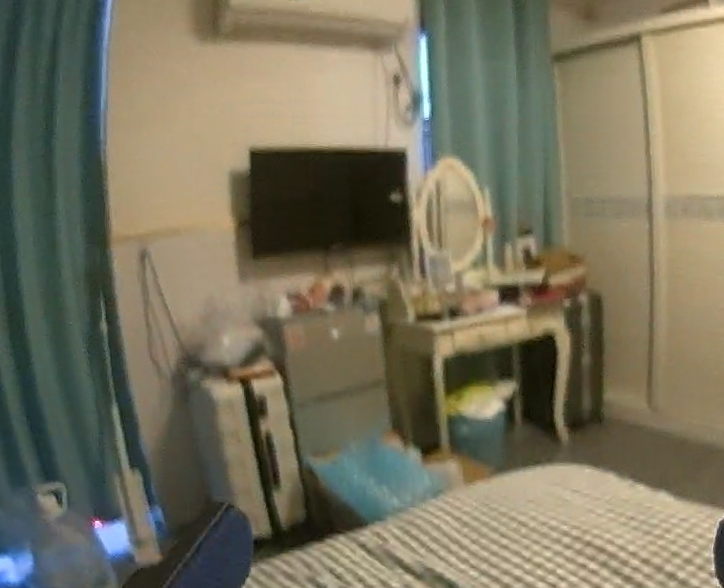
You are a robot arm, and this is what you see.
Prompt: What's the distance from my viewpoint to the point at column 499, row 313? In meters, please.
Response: 2.312m

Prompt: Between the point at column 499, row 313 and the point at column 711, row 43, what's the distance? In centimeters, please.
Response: 157.8cm

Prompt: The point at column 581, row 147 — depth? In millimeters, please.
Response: 2772mm

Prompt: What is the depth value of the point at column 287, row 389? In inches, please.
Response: 75.6in

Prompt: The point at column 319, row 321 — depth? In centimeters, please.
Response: 198.0cm

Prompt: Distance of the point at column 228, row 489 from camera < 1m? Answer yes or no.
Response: no

